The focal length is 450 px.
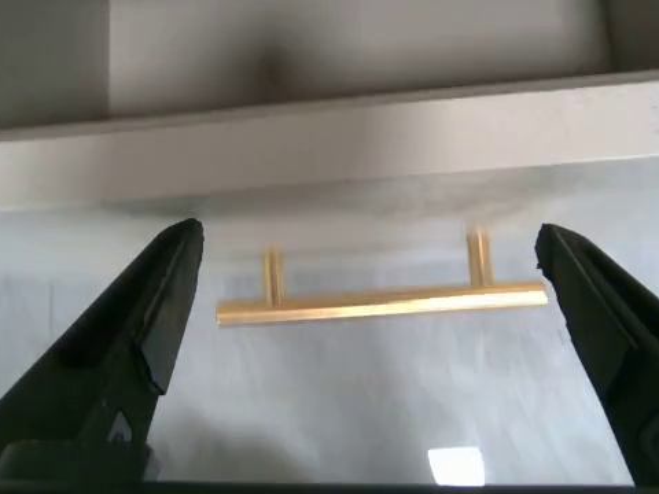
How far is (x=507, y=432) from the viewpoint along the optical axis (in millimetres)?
266

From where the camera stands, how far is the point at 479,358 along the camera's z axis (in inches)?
10.82

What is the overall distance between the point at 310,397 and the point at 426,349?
0.079m

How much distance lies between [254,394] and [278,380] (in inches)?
0.68

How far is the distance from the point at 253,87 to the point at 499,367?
9.12 inches

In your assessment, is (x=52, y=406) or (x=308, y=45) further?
(x=308, y=45)

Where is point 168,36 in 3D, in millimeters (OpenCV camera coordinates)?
(-103, -135, 287)

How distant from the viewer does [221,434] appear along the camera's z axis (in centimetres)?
28.5

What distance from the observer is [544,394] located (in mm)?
267

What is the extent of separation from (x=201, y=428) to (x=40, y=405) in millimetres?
240

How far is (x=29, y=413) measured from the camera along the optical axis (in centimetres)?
6.8

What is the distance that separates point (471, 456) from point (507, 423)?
0.029 m

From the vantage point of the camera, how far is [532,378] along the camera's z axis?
0.883 feet

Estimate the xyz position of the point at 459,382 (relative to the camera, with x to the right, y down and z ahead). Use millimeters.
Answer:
(80, 84, 274)

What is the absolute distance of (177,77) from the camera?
0.286 m

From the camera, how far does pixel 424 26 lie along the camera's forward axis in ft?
0.897

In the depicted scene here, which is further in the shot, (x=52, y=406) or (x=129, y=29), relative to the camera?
(x=129, y=29)

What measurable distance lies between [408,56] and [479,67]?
0.044m

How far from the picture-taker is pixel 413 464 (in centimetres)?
27.0

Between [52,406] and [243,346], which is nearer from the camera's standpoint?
[52,406]

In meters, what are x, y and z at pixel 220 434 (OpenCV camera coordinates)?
(-0.069, 0.120, 0.286)
